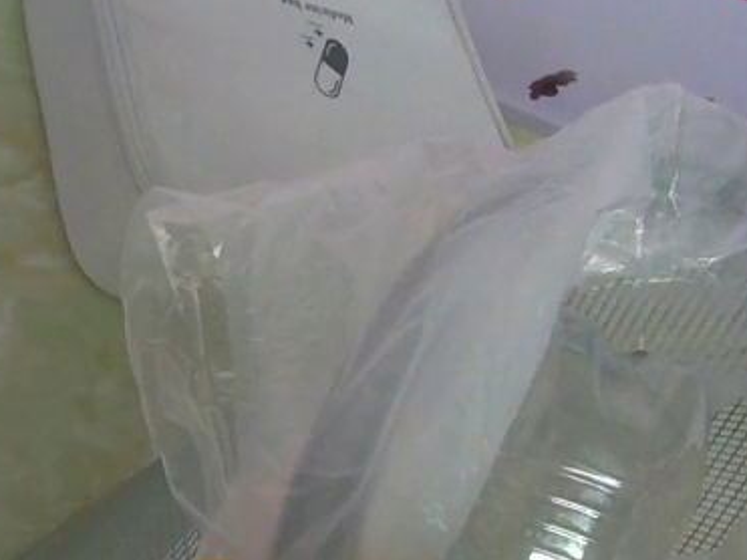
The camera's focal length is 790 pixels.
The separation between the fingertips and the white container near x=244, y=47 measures 13.0 inches.
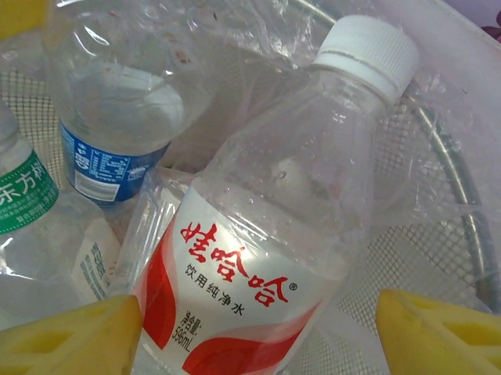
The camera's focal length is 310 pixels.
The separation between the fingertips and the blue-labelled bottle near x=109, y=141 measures 4.0 inches.
